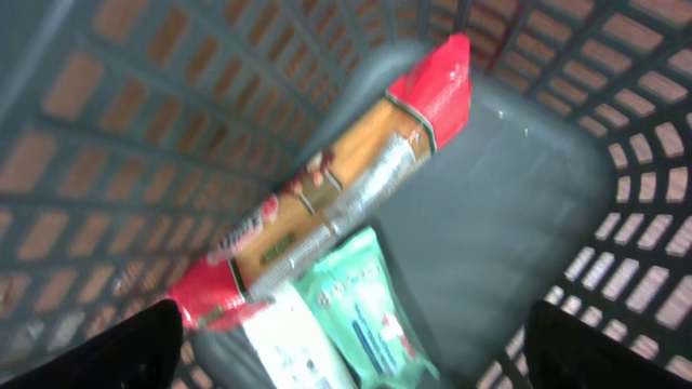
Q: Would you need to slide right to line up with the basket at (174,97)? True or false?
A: False.
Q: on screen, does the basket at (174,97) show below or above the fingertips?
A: Above.
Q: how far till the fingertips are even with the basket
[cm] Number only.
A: 10.9
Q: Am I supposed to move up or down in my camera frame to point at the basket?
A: up
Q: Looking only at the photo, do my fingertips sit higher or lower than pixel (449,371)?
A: Higher.
